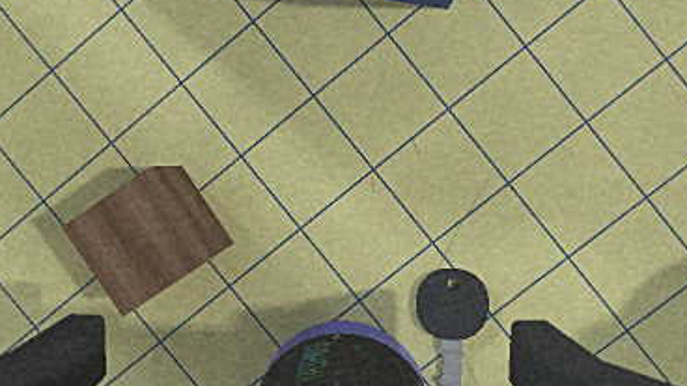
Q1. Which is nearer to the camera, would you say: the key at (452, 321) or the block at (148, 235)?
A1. the block

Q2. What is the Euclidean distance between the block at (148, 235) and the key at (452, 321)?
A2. 10.0 cm

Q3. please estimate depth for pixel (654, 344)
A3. 20.0 cm

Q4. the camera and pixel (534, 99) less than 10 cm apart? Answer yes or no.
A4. no

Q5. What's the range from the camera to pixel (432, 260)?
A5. 20.0 cm

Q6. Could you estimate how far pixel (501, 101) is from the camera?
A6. 19.6 cm

